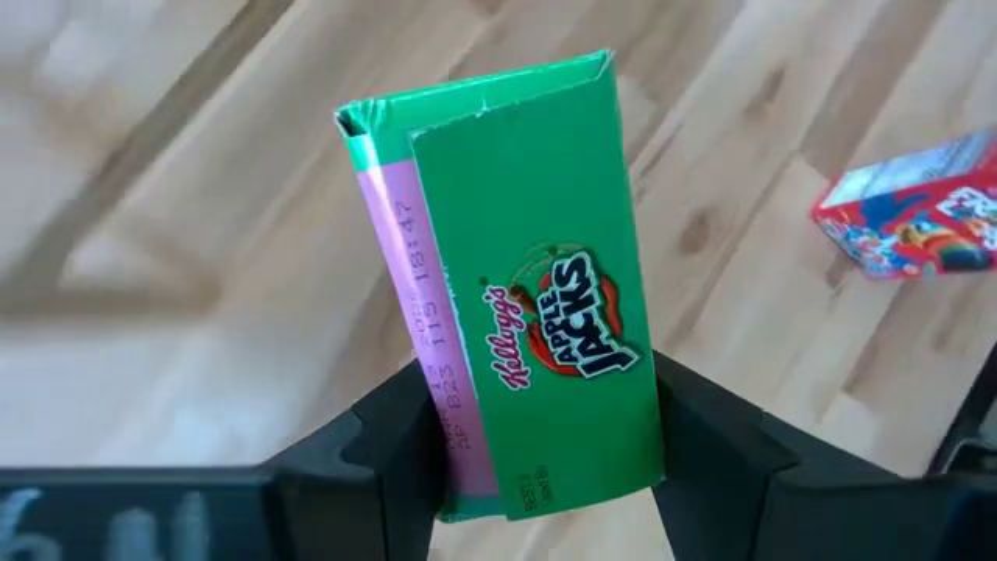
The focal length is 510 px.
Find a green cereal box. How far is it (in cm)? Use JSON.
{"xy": [489, 162], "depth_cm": 7.0}
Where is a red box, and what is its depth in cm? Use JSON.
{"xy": [905, 211], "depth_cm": 30.7}
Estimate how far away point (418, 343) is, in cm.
7.9
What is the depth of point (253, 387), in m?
0.293
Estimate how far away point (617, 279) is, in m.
0.075
